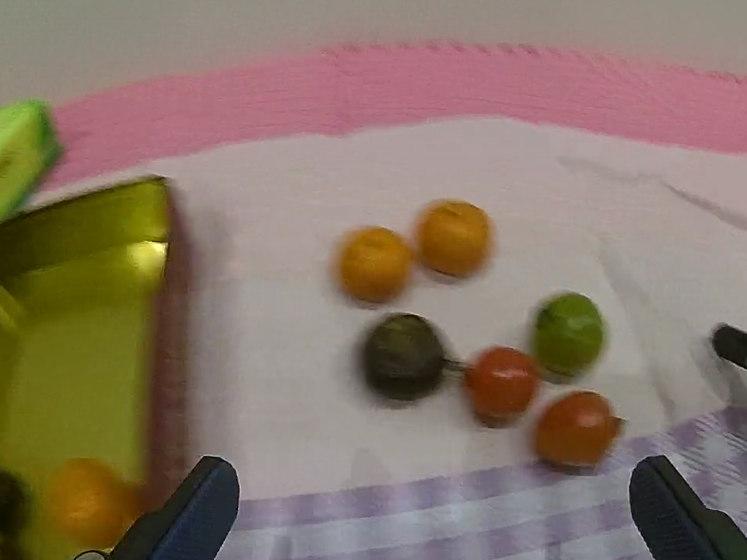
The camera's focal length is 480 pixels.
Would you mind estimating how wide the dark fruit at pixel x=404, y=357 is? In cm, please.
3.8 cm
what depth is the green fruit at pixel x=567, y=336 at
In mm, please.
206 mm
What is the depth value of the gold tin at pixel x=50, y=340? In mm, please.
208 mm
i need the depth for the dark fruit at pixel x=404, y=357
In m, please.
0.200 m
